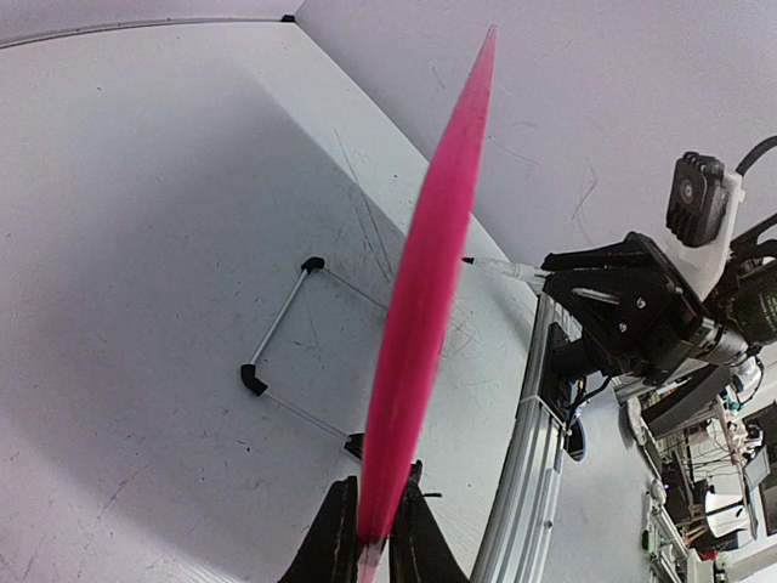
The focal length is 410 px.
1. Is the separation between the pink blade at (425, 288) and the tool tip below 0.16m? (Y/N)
Y.
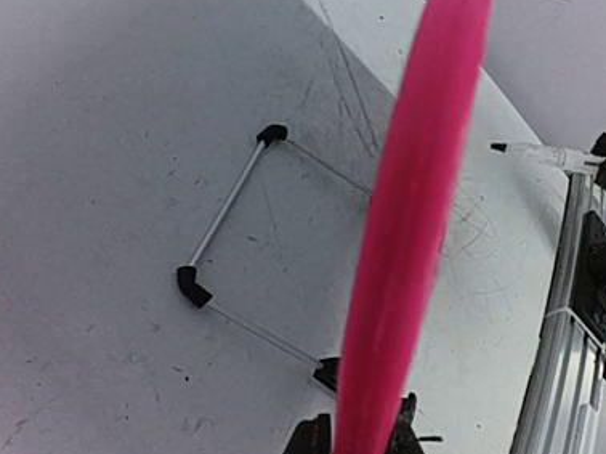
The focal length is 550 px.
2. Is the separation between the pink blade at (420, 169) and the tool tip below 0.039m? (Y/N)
N.
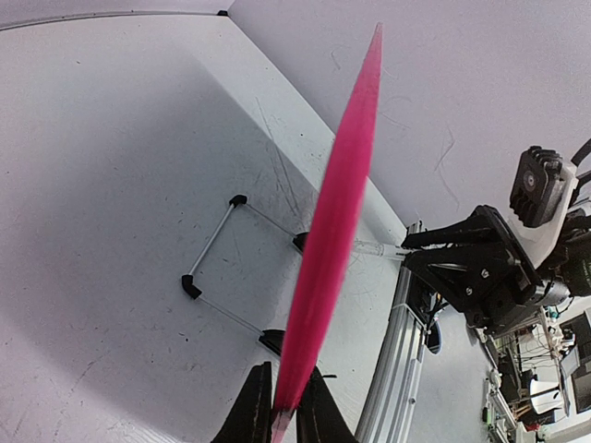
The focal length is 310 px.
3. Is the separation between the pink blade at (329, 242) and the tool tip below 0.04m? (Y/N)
N.
